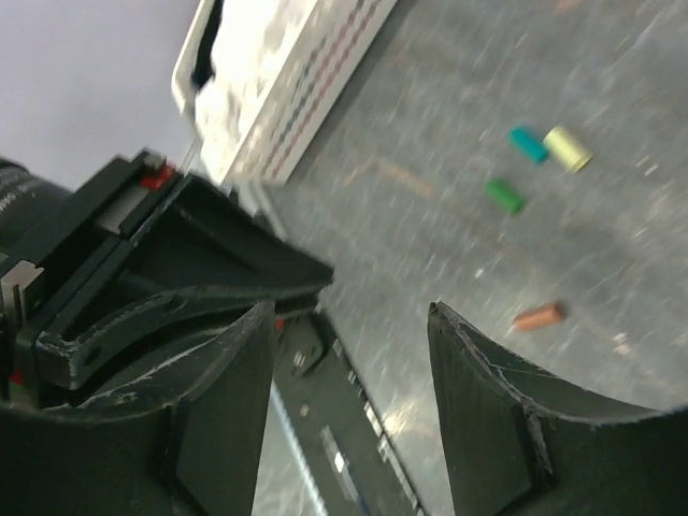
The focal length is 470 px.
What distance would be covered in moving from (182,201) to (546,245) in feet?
0.79

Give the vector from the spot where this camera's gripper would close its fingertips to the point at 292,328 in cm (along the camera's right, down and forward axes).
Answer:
(-5.7, 5.9, 35.5)

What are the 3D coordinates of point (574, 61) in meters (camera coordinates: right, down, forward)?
(0.157, -0.133, 0.309)

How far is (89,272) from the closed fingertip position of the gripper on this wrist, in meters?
0.09

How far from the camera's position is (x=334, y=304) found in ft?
1.55

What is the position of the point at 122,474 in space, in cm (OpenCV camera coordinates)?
(-2.7, 2.6, 5.6)

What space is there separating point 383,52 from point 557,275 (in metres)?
0.27

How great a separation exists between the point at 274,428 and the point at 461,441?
1.516 feet

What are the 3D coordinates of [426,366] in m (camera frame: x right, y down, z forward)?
(0.069, 0.090, 0.387)

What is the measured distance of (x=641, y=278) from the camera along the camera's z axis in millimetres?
275

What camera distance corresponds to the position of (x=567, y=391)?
7.9cm

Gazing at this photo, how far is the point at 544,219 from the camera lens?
32.0 centimetres

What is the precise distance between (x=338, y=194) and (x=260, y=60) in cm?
14.8

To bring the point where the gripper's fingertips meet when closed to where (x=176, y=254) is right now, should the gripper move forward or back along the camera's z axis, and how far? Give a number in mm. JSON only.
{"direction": "forward", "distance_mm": 44}

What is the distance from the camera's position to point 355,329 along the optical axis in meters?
0.45

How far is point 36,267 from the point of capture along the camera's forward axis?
14.2cm

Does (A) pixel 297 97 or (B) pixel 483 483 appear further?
(A) pixel 297 97

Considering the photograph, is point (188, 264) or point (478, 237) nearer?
point (188, 264)

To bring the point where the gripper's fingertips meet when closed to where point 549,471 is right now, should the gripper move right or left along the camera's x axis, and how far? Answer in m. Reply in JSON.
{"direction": "right", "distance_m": 0.023}

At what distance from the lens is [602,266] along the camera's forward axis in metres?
0.29

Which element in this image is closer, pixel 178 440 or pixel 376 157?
pixel 178 440

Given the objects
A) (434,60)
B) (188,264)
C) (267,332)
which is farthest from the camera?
(434,60)

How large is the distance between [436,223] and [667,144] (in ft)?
0.55

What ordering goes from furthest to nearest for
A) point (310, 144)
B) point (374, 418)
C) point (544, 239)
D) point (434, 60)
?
point (310, 144), point (374, 418), point (434, 60), point (544, 239)

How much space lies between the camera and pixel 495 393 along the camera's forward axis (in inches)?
3.10

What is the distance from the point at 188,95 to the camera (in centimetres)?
58.0

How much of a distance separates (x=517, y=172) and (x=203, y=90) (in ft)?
1.17
